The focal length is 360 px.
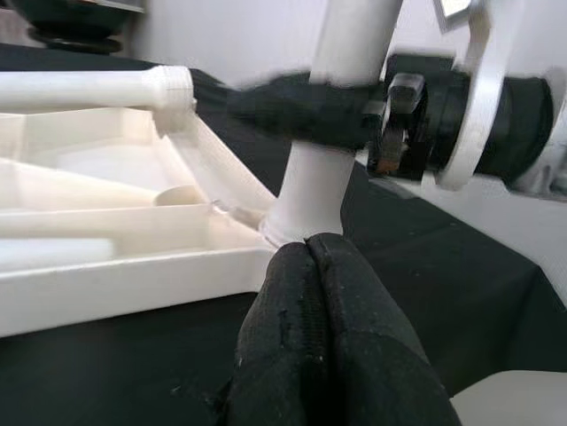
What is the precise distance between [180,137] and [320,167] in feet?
0.897

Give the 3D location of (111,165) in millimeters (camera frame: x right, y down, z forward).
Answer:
(-163, -45, 333)

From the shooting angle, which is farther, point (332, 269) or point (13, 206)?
point (13, 206)

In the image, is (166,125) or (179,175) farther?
(166,125)

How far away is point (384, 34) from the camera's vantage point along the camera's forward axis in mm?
164

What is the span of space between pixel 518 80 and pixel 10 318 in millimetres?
241

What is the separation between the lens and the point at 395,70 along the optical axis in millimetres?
164

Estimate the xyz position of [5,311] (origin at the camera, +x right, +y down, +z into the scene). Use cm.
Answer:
(-11.9, 4.1, 15.2)

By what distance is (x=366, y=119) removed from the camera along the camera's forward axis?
160 millimetres

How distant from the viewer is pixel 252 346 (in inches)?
2.43

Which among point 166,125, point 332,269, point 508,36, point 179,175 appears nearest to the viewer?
point 332,269

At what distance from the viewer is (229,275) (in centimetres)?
21.1

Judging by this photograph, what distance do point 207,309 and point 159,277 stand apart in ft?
0.120

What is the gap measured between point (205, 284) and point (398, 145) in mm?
126

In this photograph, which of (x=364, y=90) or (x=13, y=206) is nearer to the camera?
(x=364, y=90)

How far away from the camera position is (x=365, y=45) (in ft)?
0.536

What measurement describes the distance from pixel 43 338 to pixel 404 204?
376mm

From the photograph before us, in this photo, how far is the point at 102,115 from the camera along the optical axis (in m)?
0.361

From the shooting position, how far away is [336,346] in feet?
0.199

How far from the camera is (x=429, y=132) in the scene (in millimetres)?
151

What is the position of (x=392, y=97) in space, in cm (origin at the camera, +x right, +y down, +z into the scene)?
(4.5, -5.0, 15.3)

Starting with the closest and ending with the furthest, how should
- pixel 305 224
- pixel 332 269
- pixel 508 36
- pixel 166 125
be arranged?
pixel 332 269 < pixel 508 36 < pixel 305 224 < pixel 166 125
